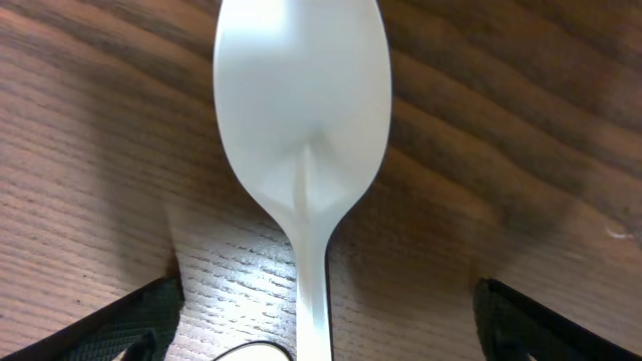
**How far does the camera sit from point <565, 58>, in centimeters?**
Point <565, 58> sits about 8.1 cm away.

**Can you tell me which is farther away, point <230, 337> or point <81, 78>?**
Farther: point <230, 337>

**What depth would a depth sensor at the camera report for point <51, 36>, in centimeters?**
7.5 cm.

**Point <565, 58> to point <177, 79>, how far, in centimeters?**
roughly 9.6 cm

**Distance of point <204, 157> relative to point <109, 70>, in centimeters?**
Approximately 3.0 cm.

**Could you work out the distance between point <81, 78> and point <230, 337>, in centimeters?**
That's roughly 8.4 cm.

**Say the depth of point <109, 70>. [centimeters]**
The depth is 7.8 cm.

